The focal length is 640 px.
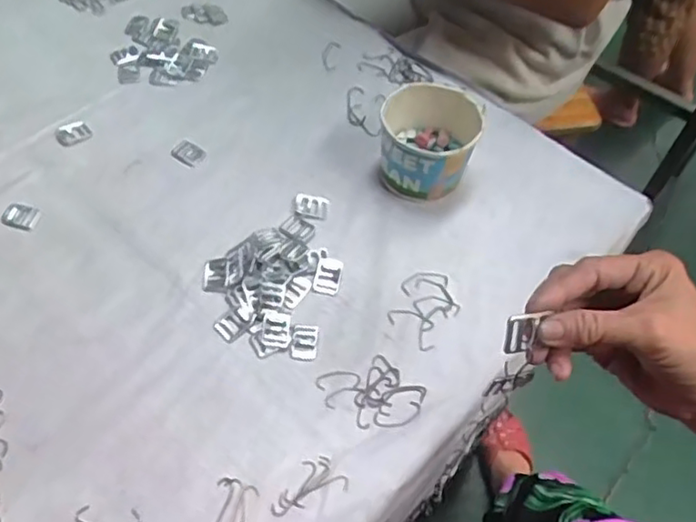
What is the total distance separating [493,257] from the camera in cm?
58.3

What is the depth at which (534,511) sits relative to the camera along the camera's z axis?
30.15 inches

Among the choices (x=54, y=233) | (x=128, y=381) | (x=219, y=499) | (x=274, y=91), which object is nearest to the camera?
(x=219, y=499)

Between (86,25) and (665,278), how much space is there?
26.33 inches

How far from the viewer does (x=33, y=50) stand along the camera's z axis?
0.705 meters

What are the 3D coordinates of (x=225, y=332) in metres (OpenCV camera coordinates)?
(-0.101, 0.059, 0.531)

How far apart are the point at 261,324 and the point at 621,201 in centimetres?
38.0

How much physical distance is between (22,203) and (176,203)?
0.464 feet

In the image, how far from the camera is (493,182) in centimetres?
64.0

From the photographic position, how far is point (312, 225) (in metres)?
0.595

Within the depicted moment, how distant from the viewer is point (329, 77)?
699mm

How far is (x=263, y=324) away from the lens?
1.743ft

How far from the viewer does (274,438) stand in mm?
486

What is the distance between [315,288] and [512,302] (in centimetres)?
17.1

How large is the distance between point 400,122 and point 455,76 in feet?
0.404

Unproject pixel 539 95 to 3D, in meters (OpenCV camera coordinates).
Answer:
(0.266, -0.229, 0.894)

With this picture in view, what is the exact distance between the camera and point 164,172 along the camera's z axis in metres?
0.622

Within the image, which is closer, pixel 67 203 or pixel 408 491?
pixel 408 491

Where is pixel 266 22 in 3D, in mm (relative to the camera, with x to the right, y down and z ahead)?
(-92, -269, 726)

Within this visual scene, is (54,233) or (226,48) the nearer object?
(54,233)

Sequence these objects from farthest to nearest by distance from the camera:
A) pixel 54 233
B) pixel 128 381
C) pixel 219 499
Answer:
pixel 54 233 → pixel 128 381 → pixel 219 499

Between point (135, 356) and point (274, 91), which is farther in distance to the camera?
point (274, 91)

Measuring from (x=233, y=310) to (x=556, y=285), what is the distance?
0.941ft
